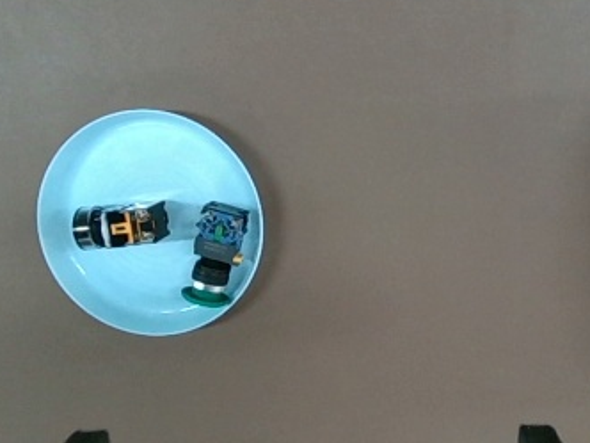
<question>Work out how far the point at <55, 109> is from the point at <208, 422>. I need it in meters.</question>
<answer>0.292 meters</answer>
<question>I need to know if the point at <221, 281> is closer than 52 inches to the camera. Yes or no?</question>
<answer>yes</answer>
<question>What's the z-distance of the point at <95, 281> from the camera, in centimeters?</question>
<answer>59.9 centimeters</answer>
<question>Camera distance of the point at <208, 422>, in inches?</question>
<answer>24.1 inches</answer>
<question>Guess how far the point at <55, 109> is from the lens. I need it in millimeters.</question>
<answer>576 millimeters</answer>
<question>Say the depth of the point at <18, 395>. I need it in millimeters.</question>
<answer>636 millimeters</answer>
